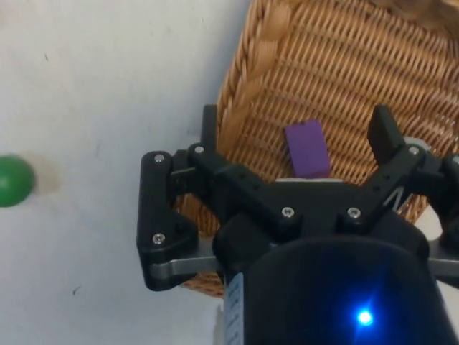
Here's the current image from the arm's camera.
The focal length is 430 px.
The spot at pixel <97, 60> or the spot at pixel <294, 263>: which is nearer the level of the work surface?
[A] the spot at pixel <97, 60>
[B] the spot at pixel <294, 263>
[A] the spot at pixel <97, 60>
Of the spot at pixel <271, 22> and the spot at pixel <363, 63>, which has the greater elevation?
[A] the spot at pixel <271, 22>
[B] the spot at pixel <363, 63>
[A] the spot at pixel <271, 22>
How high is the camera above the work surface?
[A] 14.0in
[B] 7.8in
[A] 14.0in
